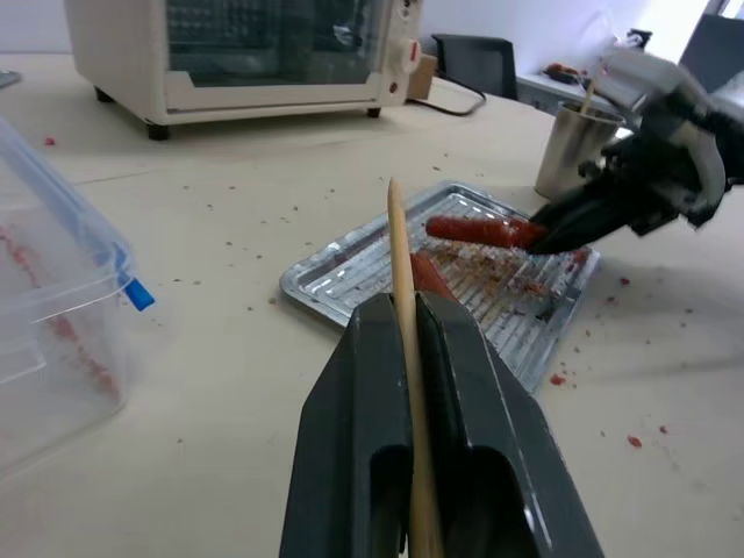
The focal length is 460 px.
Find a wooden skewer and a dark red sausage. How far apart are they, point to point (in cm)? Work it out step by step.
Wooden skewer: pixel (424, 529), depth ≈ 6.4 cm
Dark red sausage: pixel (505, 233), depth ≈ 29.2 cm
Gap in the image plane ≈ 10.3 cm
Depth gap = 29.2 − 6.4 = 22.8 cm
Straight-line distance = √(gap in the image plane² + depth gap²) = √(10.3² + 22.8²) = 25.0 cm
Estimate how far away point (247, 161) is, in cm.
38.9
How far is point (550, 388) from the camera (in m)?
0.224
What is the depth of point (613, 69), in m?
0.255
